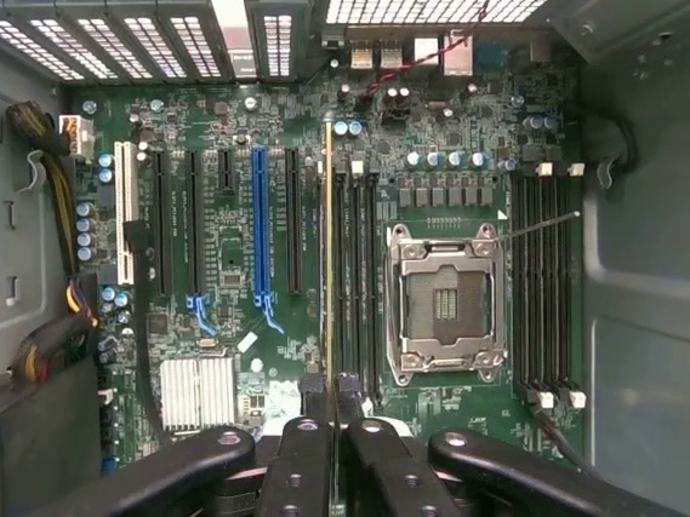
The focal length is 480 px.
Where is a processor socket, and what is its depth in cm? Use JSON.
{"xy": [443, 310], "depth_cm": 30.2}
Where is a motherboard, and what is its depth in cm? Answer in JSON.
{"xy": [260, 257], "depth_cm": 29.2}
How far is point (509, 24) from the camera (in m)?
0.268
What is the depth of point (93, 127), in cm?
29.7
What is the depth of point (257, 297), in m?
0.288
